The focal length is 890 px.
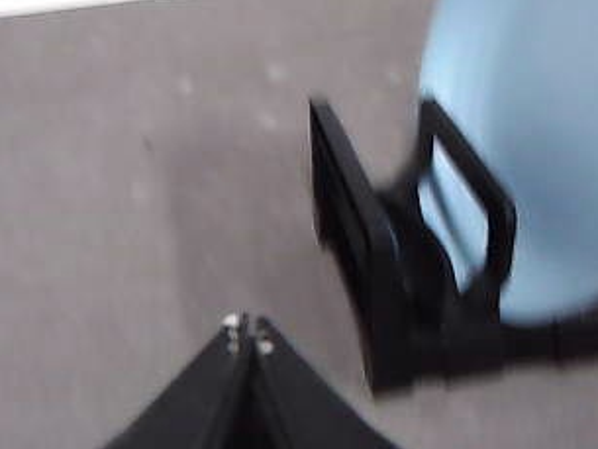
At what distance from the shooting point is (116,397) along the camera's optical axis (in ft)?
1.207

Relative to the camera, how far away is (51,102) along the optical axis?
602 mm

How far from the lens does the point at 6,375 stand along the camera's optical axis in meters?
0.383

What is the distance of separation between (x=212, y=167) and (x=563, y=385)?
240 millimetres

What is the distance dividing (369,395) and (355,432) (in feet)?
0.889

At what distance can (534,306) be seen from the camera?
0.347 m

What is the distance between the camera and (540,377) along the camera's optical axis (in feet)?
1.199

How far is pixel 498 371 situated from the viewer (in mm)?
365

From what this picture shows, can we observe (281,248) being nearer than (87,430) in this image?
No

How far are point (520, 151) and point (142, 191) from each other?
0.696 ft

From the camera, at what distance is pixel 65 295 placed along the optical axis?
16.79 inches

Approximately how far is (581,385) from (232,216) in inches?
7.72

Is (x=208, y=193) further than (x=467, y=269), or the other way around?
(x=208, y=193)

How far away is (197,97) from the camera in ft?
1.960

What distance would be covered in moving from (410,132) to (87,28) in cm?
31.8

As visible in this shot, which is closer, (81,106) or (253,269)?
(253,269)

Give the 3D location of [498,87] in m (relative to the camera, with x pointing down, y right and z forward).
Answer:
(-0.065, 0.094, 0.423)

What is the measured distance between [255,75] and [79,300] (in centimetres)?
25.3

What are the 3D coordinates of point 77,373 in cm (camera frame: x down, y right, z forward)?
(6.4, -9.5, 38.0)

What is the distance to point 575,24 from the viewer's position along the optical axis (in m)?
0.378

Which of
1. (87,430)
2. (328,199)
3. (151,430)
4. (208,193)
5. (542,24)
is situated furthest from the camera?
(208,193)

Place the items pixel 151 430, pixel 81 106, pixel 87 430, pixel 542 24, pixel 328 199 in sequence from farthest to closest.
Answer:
pixel 81 106
pixel 328 199
pixel 542 24
pixel 87 430
pixel 151 430

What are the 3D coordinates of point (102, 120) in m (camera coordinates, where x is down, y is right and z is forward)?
(-0.068, -0.129, 0.575)
